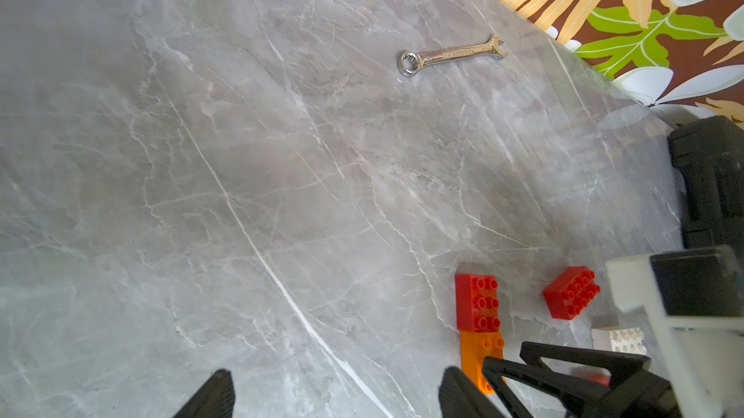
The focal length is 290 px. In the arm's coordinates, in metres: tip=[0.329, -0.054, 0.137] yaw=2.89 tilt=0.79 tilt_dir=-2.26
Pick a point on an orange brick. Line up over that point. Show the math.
Orange brick: at (480, 345)
Going straight down, the gripper lands at: (266, 338)
Gap right in the image ≈ 0.184 m
Gap up in the image ≈ -0.012 m
Image right, in the arm's axes = (cos(yaw), sin(yaw)) = (cos(2.89), sin(2.89)) = (-0.969, 0.249)
Image up, in the arm's axes = (-sin(yaw), cos(yaw)) = (-0.249, -0.969)
Move = gap right × image right + gap up × image up = 0.184 × (-0.969, 0.249) + (-0.012) × (-0.249, -0.969) = (-0.175, 0.057) m
Goal = tip + move = (0.329, -0.054) + (-0.175, 0.057) = (0.154, 0.003) m
Length of the move = √((-0.175)² + 0.057²) = 0.184 m
Already lined up (within 0.02 m)? 0.184 ≥ 0.02, so no
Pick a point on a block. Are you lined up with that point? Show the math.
Block: at (569, 294)
Going straight down, the gripper lands at: (266, 338)
Gap right in the image ≈ 0.318 m
Gap up in the image ≈ 0.029 m
Image right, in the arm's axes = (cos(yaw), sin(yaw)) = (cos(2.89), sin(2.89)) = (-0.969, 0.249)
Image up, in the arm's axes = (-sin(yaw), cos(yaw)) = (-0.249, -0.969)
Move = gap right × image right + gap up × image up = 0.318 × (-0.969, 0.249) + 0.029 × (-0.249, -0.969) = (-0.315, 0.051) m
Goal = tip + move = (0.329, -0.054) + (-0.315, 0.051) = (0.014, -0.003) m
Length of the move = √((-0.315)² + 0.051²) = 0.319 m
Lined up (within 0.02 m)? 0.319 ≥ 0.02, so no
